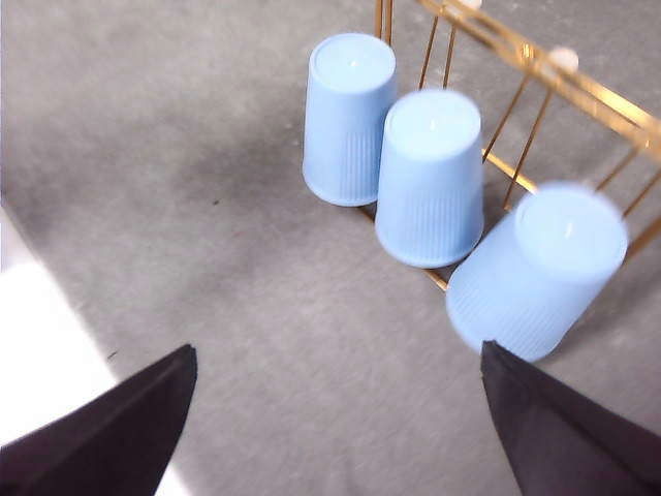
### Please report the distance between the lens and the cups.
I'd estimate 0.296m.

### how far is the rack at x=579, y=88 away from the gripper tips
Approximately 0.231m.

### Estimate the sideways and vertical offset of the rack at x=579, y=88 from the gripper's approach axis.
Shift 0.136m right and 0.060m up.

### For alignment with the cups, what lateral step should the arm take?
Just about 0.006m right.

